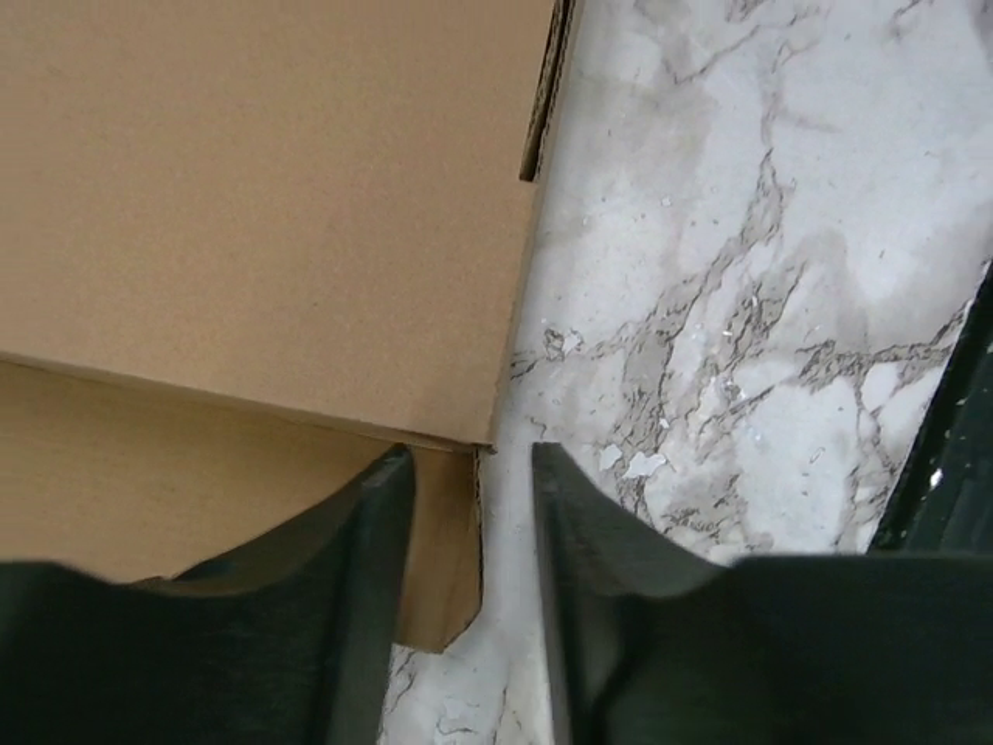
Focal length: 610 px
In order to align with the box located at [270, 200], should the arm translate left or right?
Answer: left
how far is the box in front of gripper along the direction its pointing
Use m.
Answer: 0.038
